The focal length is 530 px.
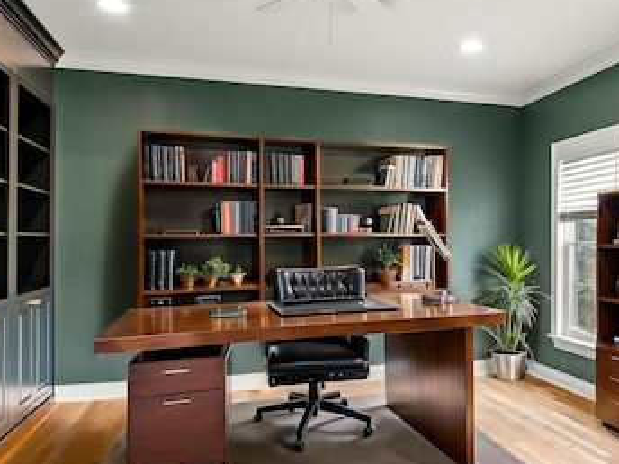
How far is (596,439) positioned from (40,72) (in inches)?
170

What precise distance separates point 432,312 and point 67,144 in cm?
307

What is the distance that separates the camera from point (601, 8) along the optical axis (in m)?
2.92

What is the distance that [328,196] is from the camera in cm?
454

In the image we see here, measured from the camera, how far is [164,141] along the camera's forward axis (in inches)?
169

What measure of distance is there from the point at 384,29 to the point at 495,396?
2.80 metres

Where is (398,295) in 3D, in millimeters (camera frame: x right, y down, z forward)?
(594, 418, 3427)

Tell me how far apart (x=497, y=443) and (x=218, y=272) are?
2.29 metres

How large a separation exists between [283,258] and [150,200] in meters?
1.11

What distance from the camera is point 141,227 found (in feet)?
13.0

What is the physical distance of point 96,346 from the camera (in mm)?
2148

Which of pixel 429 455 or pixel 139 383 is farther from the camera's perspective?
pixel 429 455

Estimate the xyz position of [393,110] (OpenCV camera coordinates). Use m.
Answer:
(0.76, -1.08, 4.65)

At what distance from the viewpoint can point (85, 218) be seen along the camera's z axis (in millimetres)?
4244

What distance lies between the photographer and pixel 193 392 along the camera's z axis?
7.90 ft

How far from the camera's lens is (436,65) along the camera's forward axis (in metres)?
4.09

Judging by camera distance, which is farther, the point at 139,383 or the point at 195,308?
the point at 195,308

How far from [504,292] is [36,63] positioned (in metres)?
3.95

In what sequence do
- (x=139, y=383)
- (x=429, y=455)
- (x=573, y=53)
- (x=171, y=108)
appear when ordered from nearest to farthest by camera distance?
(x=139, y=383), (x=429, y=455), (x=573, y=53), (x=171, y=108)

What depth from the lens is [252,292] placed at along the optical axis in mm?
4264

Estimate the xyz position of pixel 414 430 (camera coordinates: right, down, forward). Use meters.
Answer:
(0.66, 1.24, 3.25)

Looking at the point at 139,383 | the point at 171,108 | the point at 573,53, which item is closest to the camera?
the point at 139,383

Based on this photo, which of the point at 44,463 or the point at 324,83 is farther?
the point at 324,83
